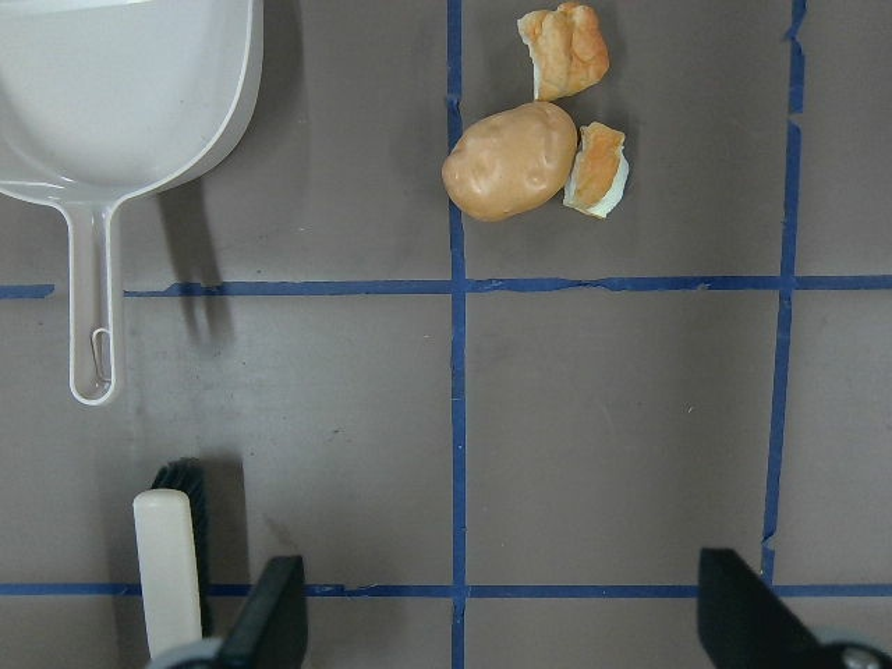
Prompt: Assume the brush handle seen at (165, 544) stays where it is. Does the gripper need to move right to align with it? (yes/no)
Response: no

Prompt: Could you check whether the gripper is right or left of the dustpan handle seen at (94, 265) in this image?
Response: right

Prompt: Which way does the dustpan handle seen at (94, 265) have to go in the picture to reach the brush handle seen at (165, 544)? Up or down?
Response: down

